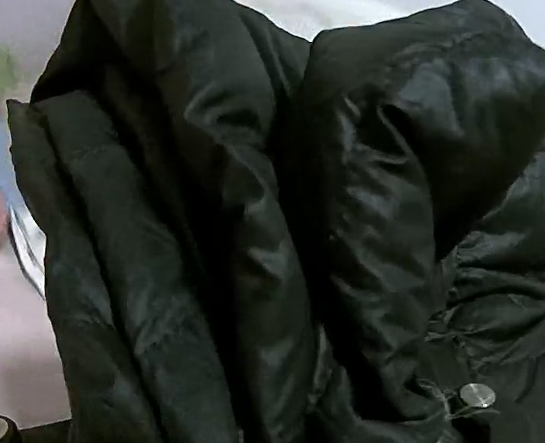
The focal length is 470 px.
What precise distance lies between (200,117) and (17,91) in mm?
1215

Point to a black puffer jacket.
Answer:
[299,174]

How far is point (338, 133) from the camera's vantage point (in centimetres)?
7.6

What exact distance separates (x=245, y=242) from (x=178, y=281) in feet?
0.045

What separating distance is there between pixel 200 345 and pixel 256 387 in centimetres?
1.1

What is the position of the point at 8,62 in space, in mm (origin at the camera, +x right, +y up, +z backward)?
(-725, 414, -1074)

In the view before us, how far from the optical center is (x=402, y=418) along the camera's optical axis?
0.235ft

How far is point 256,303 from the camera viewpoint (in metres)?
0.073

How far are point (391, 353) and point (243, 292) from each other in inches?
1.04

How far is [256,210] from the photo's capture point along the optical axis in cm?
7.5

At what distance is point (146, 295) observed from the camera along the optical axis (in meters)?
0.075

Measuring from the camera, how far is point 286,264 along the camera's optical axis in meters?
0.075

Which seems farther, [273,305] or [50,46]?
[50,46]

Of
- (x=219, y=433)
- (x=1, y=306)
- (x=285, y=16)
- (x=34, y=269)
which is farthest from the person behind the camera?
(x=285, y=16)

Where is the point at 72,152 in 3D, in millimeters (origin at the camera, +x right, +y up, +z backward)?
(-39, 13, -85)

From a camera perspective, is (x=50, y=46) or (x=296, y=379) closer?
(x=296, y=379)

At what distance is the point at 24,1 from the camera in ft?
3.404

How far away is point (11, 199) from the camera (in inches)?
20.67
